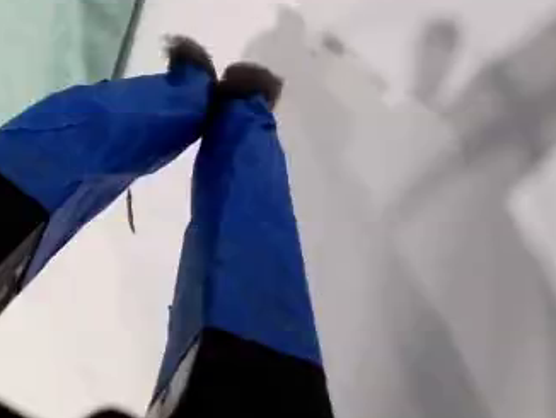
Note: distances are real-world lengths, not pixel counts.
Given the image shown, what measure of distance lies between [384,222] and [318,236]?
20 millimetres

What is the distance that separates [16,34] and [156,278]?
0.102 meters

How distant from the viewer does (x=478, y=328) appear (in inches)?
7.81

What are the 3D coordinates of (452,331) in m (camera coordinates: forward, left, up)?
(0.202, -0.041, -0.029)

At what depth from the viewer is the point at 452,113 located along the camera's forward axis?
0.197 meters

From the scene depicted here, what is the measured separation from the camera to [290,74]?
0.222 meters

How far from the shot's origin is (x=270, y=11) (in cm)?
22.5

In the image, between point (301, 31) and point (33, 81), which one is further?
point (33, 81)

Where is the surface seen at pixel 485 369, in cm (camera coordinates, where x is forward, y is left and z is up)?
(19.9, -4.7, -3.6)

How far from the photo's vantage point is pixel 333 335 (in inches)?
8.73

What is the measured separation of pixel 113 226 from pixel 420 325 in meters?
0.114

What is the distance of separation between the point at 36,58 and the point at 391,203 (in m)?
0.143

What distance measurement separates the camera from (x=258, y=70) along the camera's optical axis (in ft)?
0.750

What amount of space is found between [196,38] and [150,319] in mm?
92

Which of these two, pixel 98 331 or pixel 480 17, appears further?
pixel 98 331

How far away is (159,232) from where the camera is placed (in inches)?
10.40

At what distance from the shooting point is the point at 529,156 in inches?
7.40

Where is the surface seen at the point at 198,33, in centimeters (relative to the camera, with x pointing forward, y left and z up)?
(24.0, 2.3, 5.1)

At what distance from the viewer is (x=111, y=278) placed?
27.9cm
